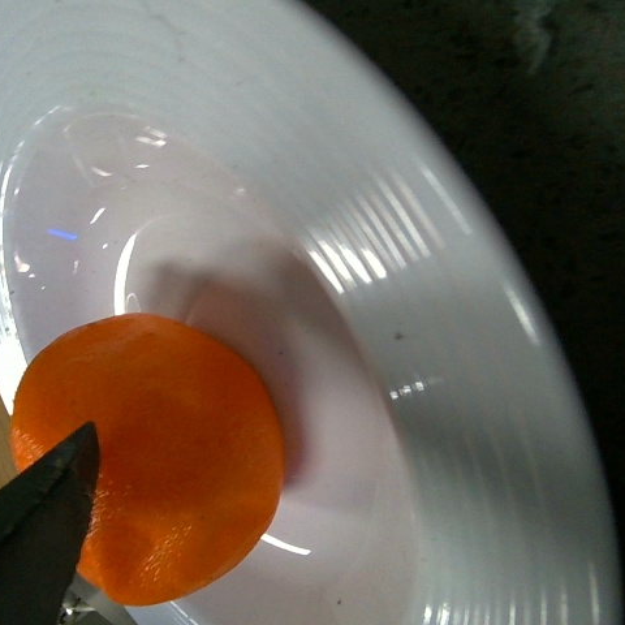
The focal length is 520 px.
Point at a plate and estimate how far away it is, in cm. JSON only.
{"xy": [434, 500], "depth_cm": 7.7}
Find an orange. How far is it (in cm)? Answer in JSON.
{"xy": [180, 409], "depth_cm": 11.5}
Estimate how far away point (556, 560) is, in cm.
6.5
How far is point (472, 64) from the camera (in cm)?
7.9
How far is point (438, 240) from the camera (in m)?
0.062
